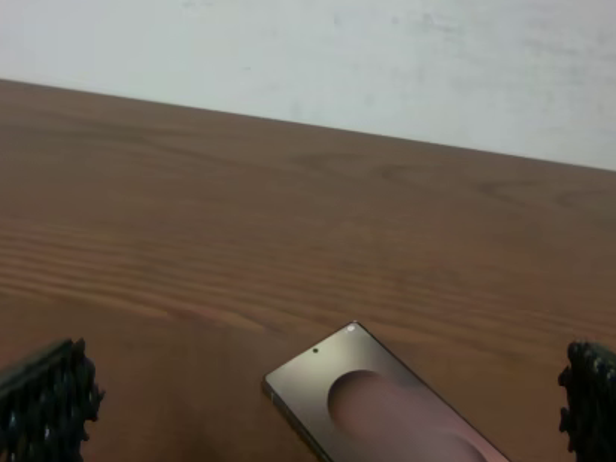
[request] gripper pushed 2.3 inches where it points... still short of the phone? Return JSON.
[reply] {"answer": true}
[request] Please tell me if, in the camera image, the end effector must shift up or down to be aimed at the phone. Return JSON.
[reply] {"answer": "down"}
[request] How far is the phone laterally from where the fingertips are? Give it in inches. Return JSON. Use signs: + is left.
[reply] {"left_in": -0.7}
